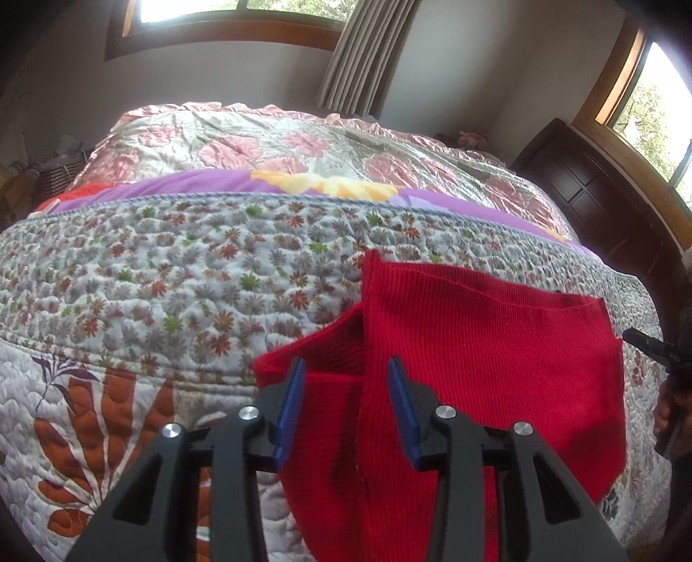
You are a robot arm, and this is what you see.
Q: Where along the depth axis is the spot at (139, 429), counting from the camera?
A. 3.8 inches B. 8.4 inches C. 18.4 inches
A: A.
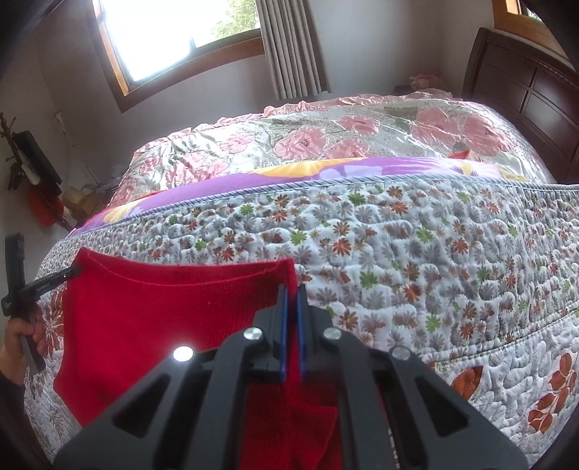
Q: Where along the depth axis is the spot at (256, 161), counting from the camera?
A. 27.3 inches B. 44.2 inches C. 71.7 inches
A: A.
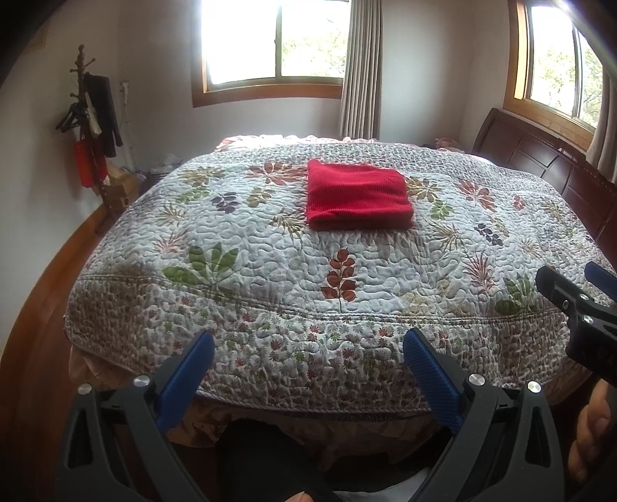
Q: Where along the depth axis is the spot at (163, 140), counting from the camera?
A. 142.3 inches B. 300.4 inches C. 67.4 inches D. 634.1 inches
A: C.
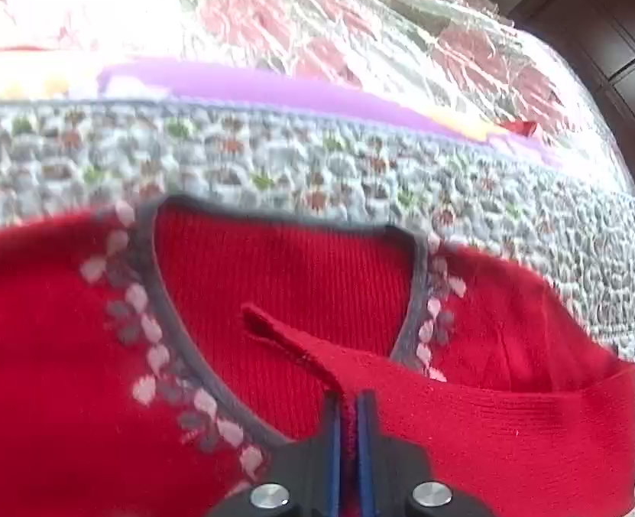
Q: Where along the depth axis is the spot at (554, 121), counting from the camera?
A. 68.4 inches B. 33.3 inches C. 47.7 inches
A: B.
